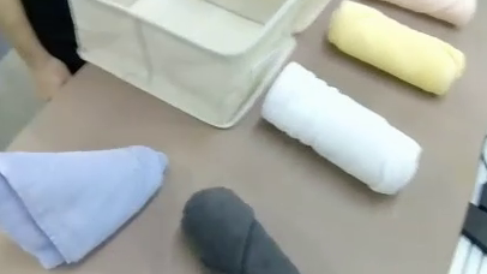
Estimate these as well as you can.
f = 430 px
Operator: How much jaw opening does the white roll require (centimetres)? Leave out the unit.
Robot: 8.1
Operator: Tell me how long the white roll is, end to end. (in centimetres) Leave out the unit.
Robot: 21.2
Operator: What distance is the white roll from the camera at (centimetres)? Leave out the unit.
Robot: 53.6
